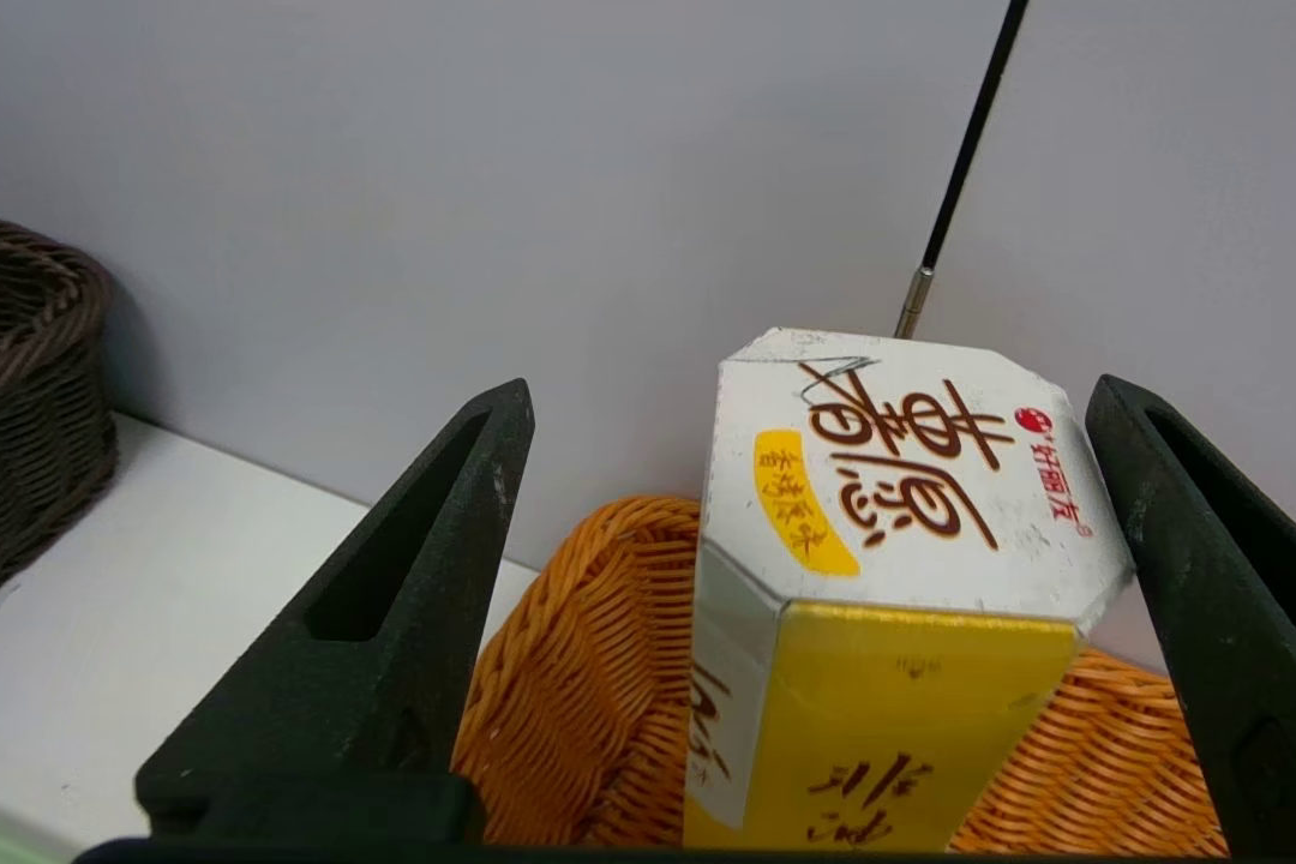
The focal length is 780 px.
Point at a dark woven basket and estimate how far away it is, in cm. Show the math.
Position in the image: (37, 286)
Edge pixels: (40, 235), (40, 552)
Apparent size = 552 - 235 = 317 px
Physical size ≈ 13.4 cm
Distance from the camera = focal length · physical size / apparent size = 780 · 13.4 / 317 = 33.0 cm
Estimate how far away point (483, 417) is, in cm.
10.8
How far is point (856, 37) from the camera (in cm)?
17.4
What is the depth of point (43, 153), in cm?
28.8
